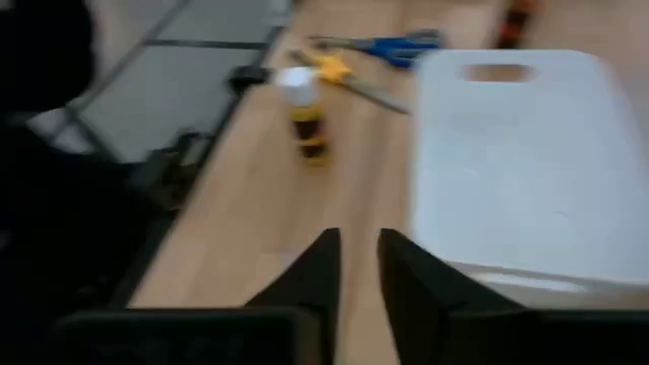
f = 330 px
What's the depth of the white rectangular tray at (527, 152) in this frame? Close to 30.2 cm.
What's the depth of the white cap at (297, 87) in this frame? Close to 25.6 cm.
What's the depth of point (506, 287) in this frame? Close to 18.5 cm.
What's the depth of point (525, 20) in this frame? Close to 33.7 cm.
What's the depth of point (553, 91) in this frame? Close to 28.1 cm.
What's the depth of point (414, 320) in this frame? Close to 7.3 cm.
